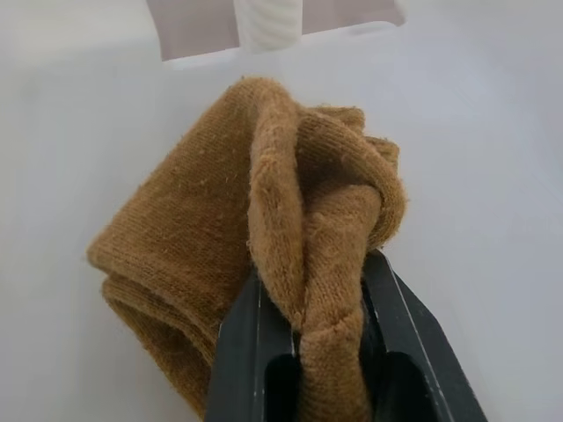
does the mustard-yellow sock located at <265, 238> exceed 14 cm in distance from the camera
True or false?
false
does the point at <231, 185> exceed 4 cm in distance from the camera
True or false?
true
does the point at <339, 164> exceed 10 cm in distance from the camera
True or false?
false
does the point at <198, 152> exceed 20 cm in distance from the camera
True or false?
false
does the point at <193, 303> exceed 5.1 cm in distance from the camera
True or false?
true
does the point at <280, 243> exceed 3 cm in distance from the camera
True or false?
true
